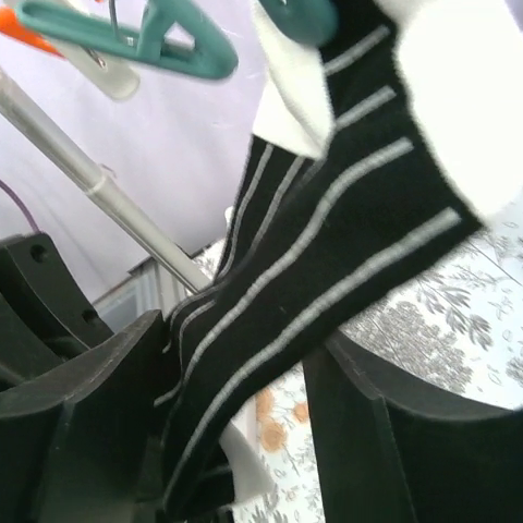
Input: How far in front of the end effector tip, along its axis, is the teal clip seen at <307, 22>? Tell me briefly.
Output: Close to 17mm.
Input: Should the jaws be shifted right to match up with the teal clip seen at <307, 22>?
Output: Yes.
